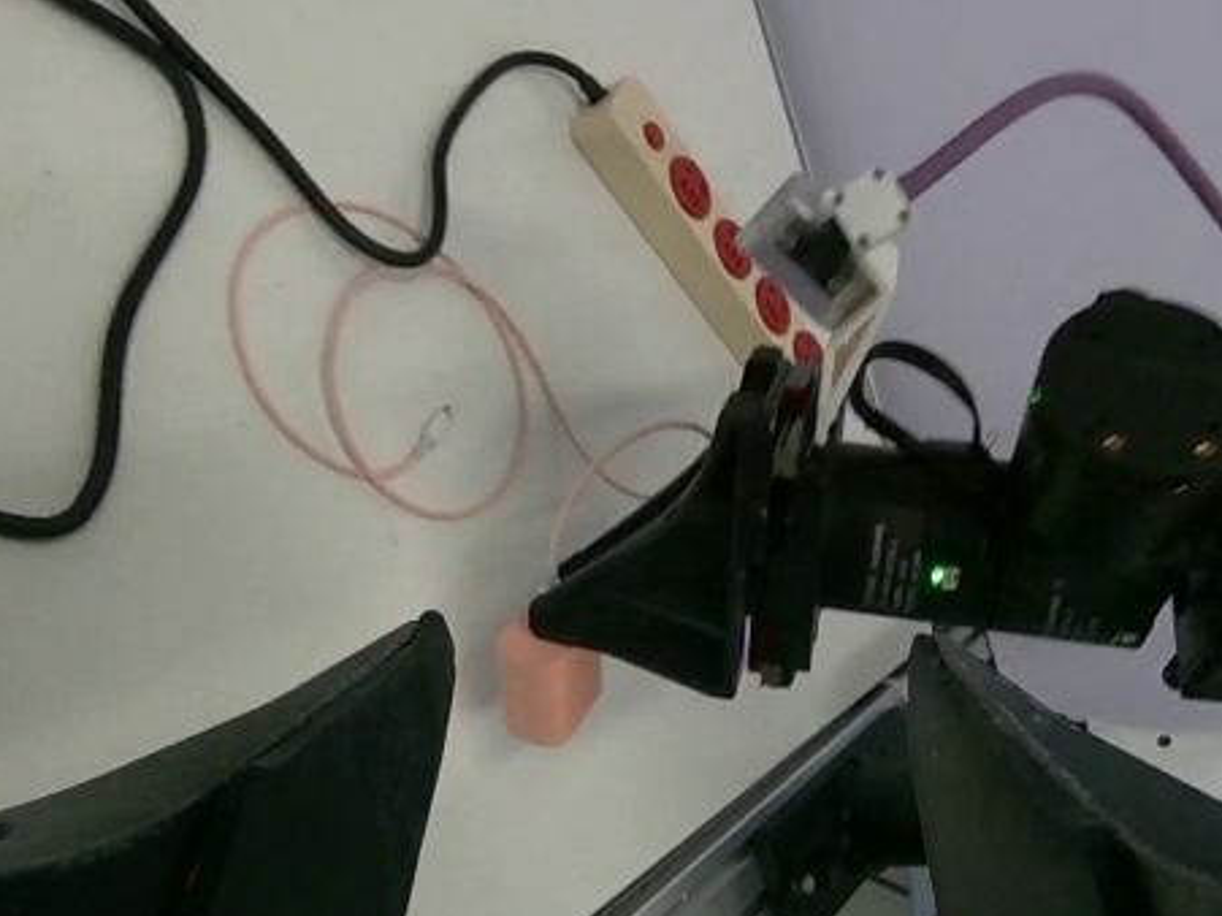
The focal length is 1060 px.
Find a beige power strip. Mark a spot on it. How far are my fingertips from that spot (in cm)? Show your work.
Where the fingertips would meet: pixel (677, 650), depth ≈ 14.9 cm
Beige power strip: pixel (624, 136), depth ≈ 55.5 cm
Forward = object depth − fingertip depth = 55.5 − 14.9 = 40.6 cm
Right of the fingertips ≈ -4.4 cm
Down from the fingertips ≈ -22.1 cm
Straight-line distance = √(forward² + right² + down²) = √(40.6² + (-4.4)² + (-22.1)²) = 46.4 cm
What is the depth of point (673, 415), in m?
0.588
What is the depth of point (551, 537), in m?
0.487
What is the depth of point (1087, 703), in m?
0.854
